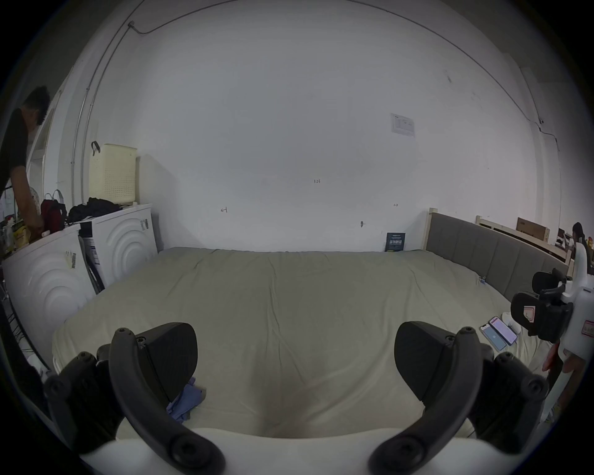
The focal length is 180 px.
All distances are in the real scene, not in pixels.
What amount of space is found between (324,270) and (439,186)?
4.080 feet

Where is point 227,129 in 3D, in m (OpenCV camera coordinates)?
(-0.484, -0.763, 1.015)

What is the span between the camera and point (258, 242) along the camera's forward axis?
1229 mm

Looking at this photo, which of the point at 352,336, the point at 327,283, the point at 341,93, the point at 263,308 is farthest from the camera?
the point at 341,93

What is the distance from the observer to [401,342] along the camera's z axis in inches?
2.90

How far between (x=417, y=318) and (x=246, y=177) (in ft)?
3.97

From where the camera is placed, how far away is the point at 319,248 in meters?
1.25

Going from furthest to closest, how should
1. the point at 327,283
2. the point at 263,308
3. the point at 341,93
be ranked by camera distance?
the point at 341,93
the point at 327,283
the point at 263,308

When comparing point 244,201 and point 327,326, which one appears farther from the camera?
point 244,201

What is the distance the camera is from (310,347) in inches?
16.65

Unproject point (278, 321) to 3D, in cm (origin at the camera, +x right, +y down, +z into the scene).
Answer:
(-6.1, 26.7, 52.1)

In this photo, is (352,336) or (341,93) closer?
(352,336)

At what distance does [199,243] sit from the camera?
122.4 centimetres

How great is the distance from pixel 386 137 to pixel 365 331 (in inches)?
49.43

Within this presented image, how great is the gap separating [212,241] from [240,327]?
0.91m

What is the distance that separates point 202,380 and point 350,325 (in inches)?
17.91

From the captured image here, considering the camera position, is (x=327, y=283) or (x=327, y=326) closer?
(x=327, y=326)

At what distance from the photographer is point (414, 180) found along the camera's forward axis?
1.12 m

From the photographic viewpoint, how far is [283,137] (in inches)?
41.22

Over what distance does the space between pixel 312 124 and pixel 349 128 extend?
260 mm

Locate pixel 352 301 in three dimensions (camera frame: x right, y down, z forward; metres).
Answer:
(0.211, 0.241, 0.627)

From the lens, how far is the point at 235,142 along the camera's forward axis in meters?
1.04

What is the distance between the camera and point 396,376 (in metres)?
0.30
